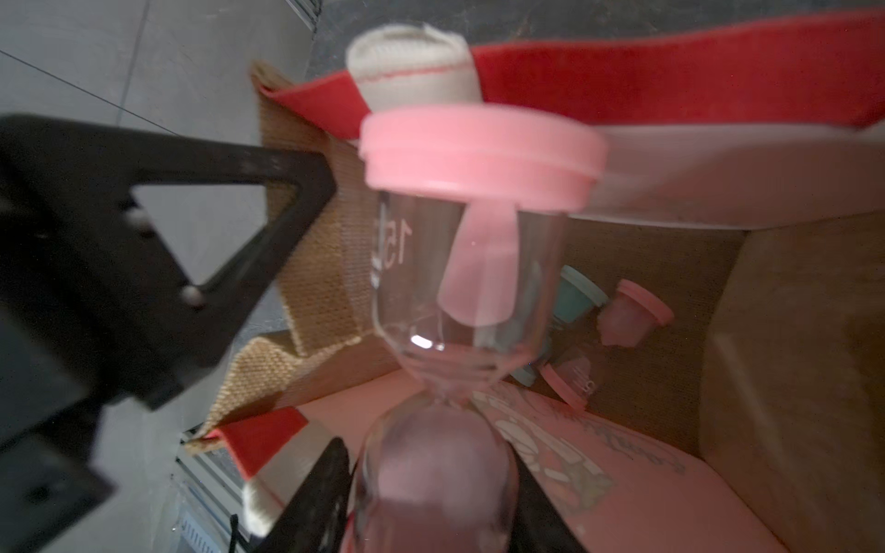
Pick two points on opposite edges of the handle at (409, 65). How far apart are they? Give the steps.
Actual size ≈ 3.1 cm
Opposite edges: (348, 71), (472, 59)
Size in pixels = √((472 - 348)² + (71 - 59)²) = 125 px
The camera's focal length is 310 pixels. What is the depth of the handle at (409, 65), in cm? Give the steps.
Distance from the camera = focal length × actual size / size in pixels = 310 × 3.1 / 125 = 7.7 cm
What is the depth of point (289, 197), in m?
0.118
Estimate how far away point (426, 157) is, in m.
0.061
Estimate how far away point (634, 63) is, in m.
0.069
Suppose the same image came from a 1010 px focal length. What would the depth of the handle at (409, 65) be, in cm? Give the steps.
Distance from the camera = focal length × actual size / size in pixels = 1010 × 3.1 / 125 = 25.0 cm
